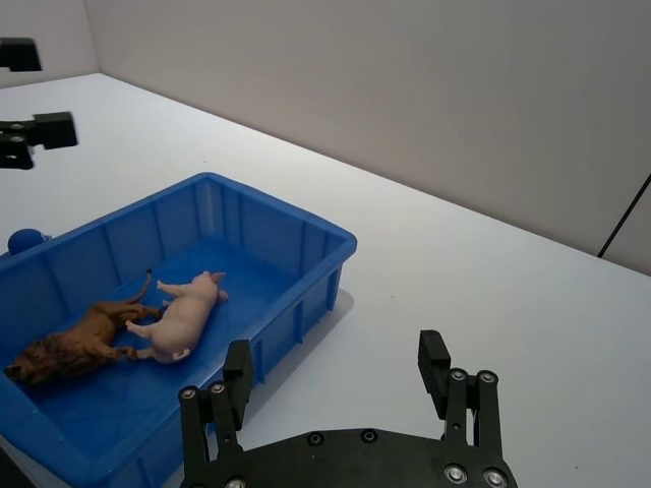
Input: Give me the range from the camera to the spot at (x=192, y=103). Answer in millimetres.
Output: 738 millimetres
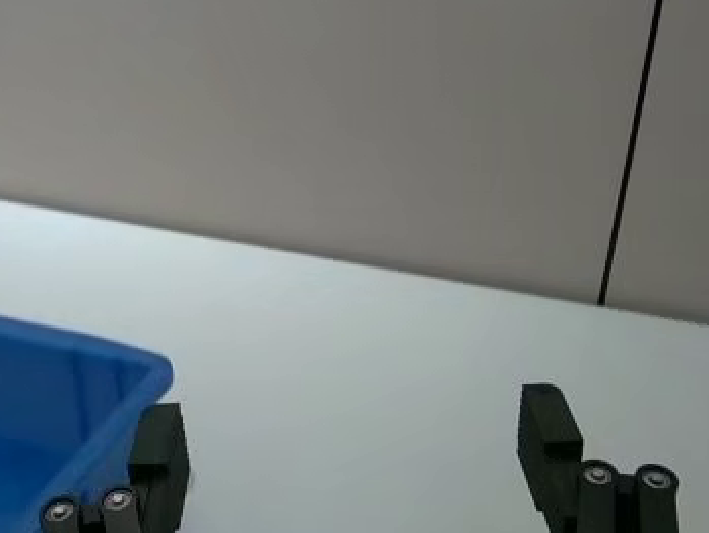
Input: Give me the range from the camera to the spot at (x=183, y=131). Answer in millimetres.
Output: 621 millimetres
